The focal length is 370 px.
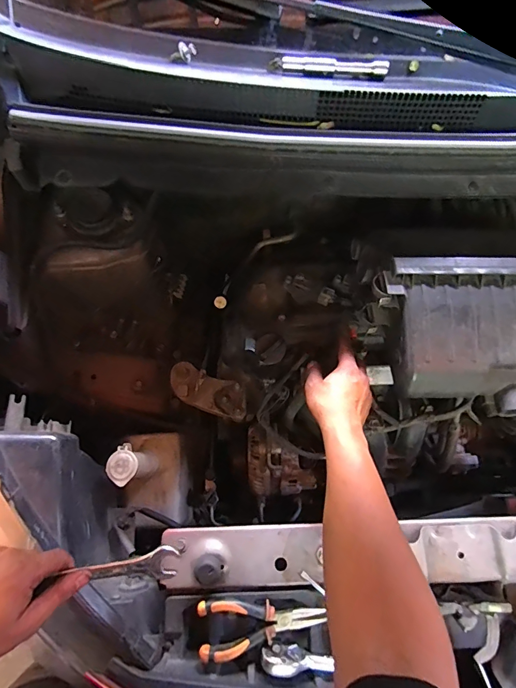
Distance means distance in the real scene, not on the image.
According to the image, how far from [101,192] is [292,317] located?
359 millimetres

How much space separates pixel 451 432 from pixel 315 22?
58.5 cm

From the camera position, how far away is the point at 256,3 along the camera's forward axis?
0.45m

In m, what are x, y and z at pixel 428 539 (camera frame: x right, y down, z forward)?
(0.218, 0.250, 0.479)

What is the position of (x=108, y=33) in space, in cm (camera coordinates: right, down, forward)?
(-19.0, -39.5, 47.6)

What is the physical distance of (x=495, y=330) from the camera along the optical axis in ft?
1.55

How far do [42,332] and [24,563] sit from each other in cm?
39.5

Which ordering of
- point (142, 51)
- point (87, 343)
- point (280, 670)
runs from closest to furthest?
point (280, 670), point (142, 51), point (87, 343)

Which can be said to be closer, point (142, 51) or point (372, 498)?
point (372, 498)

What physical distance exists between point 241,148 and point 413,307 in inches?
11.41

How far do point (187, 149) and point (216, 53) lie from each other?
0.12 m

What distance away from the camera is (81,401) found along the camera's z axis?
658mm

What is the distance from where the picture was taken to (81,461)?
0.55 m

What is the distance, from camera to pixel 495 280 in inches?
19.03

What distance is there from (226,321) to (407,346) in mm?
288

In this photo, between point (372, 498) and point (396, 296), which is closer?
point (372, 498)

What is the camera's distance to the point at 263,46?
466mm

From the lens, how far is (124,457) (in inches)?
20.79

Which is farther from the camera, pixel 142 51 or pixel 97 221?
pixel 97 221

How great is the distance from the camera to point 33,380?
2.048 ft

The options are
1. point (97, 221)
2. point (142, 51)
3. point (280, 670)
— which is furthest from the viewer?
point (97, 221)

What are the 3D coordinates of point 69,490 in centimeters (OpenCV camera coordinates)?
(-24.5, 19.0, 48.6)

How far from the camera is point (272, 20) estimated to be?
45.5cm
